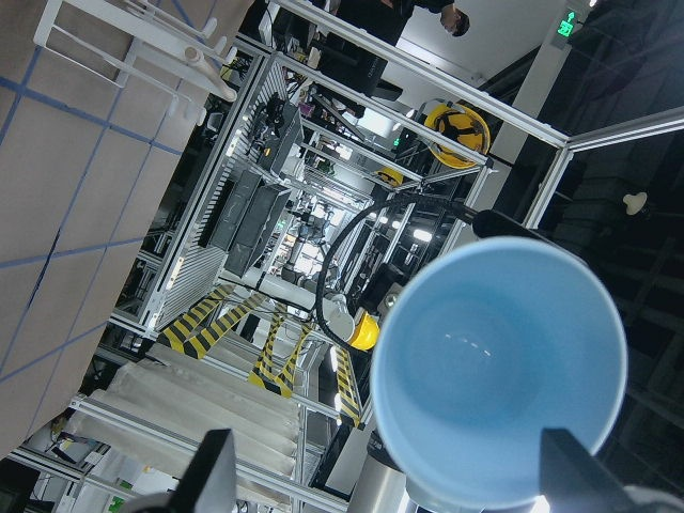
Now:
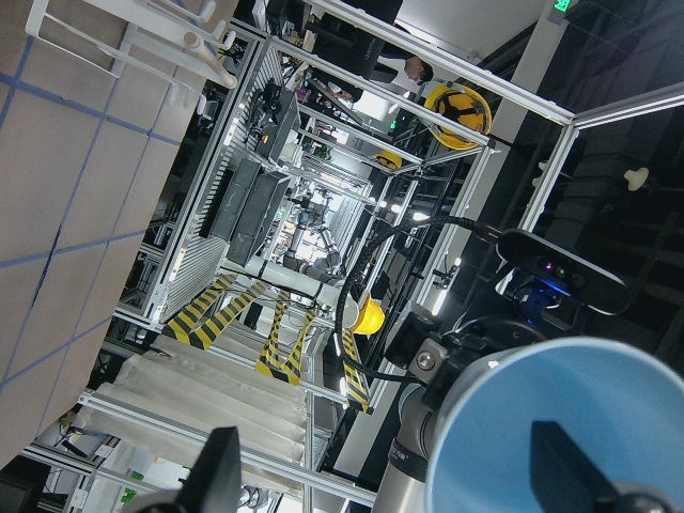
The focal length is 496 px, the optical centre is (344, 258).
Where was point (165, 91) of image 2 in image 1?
[168, 102]
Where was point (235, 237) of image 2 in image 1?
[234, 248]
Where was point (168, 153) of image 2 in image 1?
[169, 162]
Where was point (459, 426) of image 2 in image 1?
moved
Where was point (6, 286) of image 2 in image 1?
[3, 287]
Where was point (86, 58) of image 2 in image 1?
[91, 68]
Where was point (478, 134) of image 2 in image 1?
[476, 153]
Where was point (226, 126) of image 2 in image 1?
[228, 138]
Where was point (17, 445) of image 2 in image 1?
[6, 447]
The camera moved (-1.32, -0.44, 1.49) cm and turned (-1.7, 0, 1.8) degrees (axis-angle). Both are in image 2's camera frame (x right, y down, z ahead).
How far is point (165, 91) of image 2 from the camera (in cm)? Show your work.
Same point in image 1: (168, 102)
Lens distortion: small
With the camera's turn undone = (168, 102) rotated by (1.7, 0, -1.8) degrees = (161, 91)
Disparity in x = 161 - 165 = -4 px, too small to triangulate
Depth ≈ 100.6 cm
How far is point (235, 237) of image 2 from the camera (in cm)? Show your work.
Same point in image 1: (234, 248)
Lens distortion: small
With the camera's turn undone = (234, 248) rotated by (1.7, 0, -1.8) degrees = (233, 237)
Disparity in x = 233 - 235 = -2 px, too small to triangulate
Depth ≈ 215.0 cm
